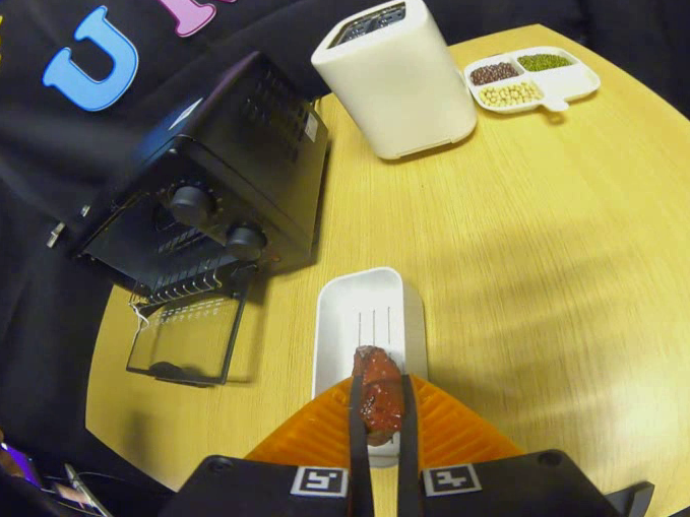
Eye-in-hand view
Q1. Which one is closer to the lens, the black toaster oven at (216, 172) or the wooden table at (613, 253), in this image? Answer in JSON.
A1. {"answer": "wooden table"}

